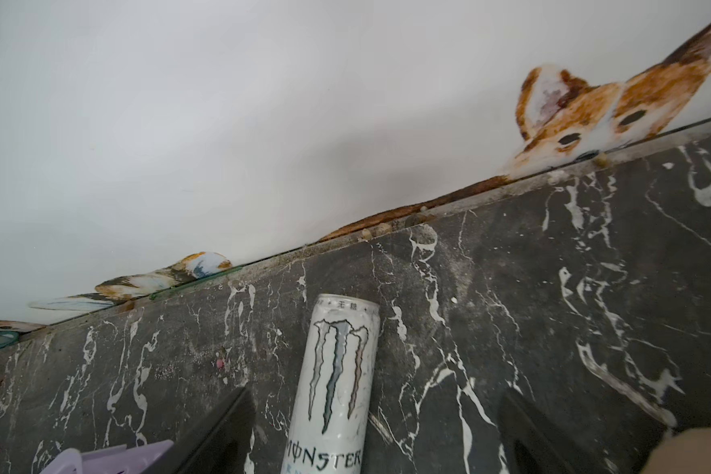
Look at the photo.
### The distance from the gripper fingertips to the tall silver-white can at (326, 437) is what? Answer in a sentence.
From the fingertips, the distance to the tall silver-white can comes to 13.2 centimetres.

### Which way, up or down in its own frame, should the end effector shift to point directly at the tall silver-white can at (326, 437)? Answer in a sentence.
To aim directly at the tall silver-white can at (326, 437), the end effector must shift, in its own frame, down.

